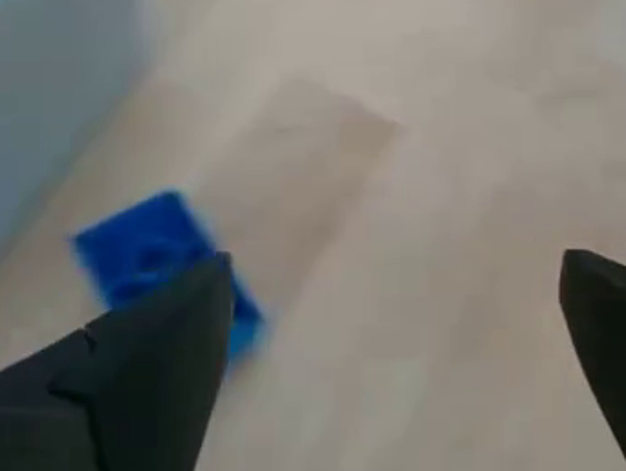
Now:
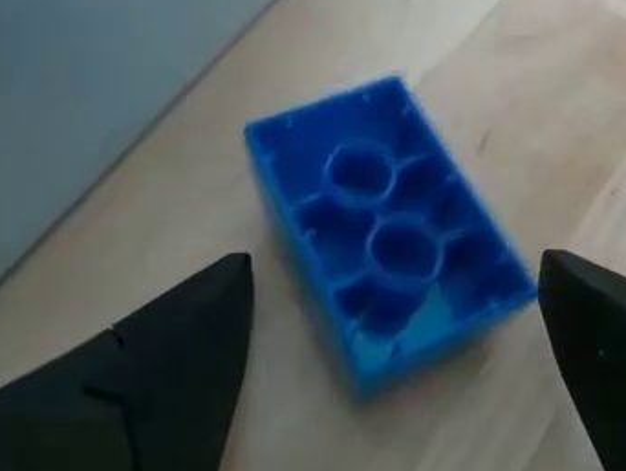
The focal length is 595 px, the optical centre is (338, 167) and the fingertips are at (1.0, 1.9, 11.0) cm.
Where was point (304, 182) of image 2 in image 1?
[116, 273]
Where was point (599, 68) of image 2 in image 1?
[335, 147]
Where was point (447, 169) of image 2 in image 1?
[210, 249]
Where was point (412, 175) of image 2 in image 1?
[191, 254]
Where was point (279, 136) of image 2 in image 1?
[96, 244]
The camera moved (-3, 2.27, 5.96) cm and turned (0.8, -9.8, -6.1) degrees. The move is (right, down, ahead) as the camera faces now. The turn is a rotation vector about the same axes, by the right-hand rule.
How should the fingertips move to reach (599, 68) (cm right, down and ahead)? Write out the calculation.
In image 1: (335, 147)
Lens distortion: small
With the camera's turn undone = (335, 147) rotated by (-0.8, 9.8, 6.1) degrees = (439, 160)
Disparity in x = 439 − 599 = -160 px
Pixels from centre = 439 − 338 = 101 px
Depth = (focal length × move right − pixels from centre × move ahead) / disparity = (595 × (-3) − 101 × 5.96) / (-160) = (-1785 − 601.96) / (-160) = -2386.96 / (-160) = 14.9 cm
Right of the camera = (x − centre x) × depth / focal length = (599 − 338) × 14.9 / 595 = 6.5 cm
Down from the camera = (y − centre y) × depth / focal length = (68 − 167) × 14.9 / 595 = -2.5 cm
From the fingertips = (right, down, depth) − fingertips = (6.5, -2.5, 14.9) − (1.0, 1.9, 11.0) = (5.5, -4.4, 3.9) cm
Would the fingertips close on that exact spot? no
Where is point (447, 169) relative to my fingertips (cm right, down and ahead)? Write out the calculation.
In image 1: (210, 249)
Lens distortion: small
With the camera's turn undone = (210, 249) rotated by (-0.8, 9.8, 6.1) degrees = (305, 247)
Disparity in x = 305 − 447 = -142 px
Pixels from centre = 305 − 338 = -33 px
Depth = (focal length × move right − pixels from centre × move ahead) / disparity = (595 × (-3) − (-33) × 5.96) / (-142) = (-1785 − (-196.68)) / (-142) = -1588.32 / (-142) = 11.2 cm
Right of the camera = (x − centre x) × depth / focal length = (447 − 338) × 11.2 / 595 = 2.1 cm
Down from the camera = (y − centre y) × depth / focal length = (169 − 167) × 11.2 / 595 = 0.0 cm
From the fingertips = (right, down, depth) − fingertips = (2.1, 0.0, 11.2) − (1.0, 1.9, 11.0) = (1.1, -1.9, 0.2) cm
Would the fingertips close on that exact spot? maybe
